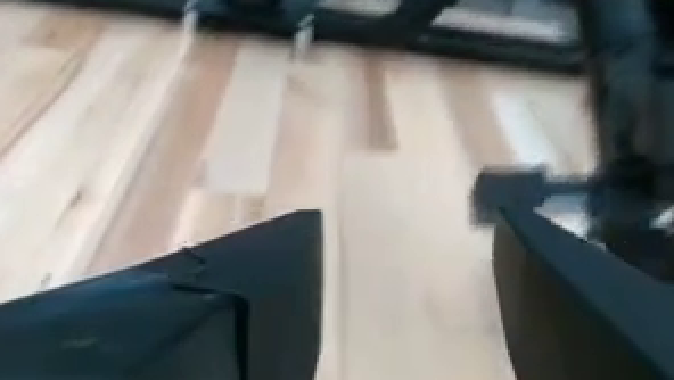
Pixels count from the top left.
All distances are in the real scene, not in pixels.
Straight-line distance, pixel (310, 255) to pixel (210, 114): 45.8 centimetres.
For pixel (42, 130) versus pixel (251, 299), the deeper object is pixel (42, 130).
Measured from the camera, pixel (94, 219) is 40.3 centimetres away.
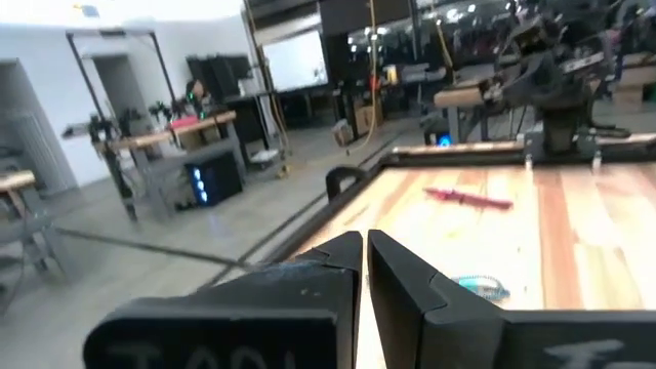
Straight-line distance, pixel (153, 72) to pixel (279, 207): 301.6 centimetres.
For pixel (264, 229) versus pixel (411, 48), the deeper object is pixel (411, 48).
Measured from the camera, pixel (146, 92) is 452.2 centimetres away.
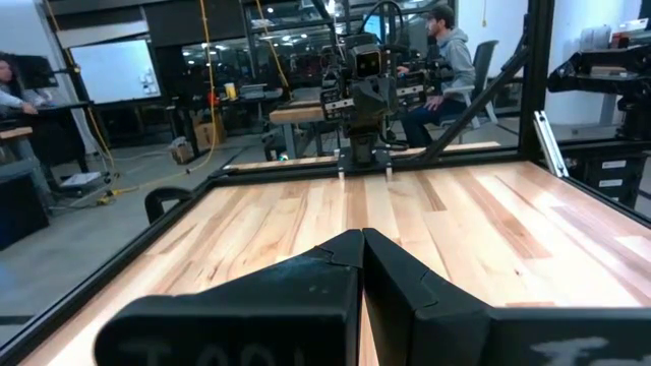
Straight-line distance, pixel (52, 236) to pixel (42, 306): 110.9 centimetres.
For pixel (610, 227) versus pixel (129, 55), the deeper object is pixel (129, 55).
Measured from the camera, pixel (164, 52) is 411.4 centimetres away.
